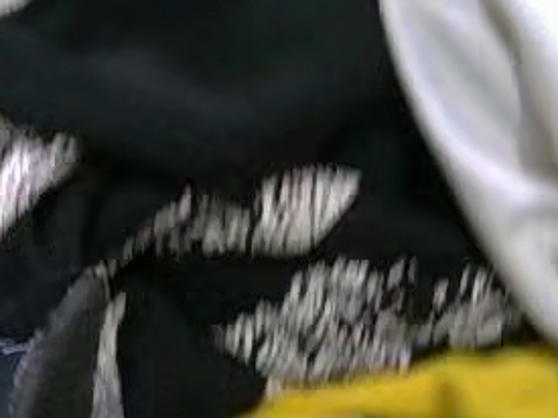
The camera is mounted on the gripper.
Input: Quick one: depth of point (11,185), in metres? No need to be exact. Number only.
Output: 0.15
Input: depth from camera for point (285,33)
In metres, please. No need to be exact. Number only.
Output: 0.16
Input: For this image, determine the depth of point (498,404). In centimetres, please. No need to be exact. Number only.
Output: 19
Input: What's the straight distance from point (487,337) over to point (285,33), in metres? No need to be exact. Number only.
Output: 0.08
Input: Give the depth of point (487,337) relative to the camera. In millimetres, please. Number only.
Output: 191
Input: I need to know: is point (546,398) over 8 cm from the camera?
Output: yes
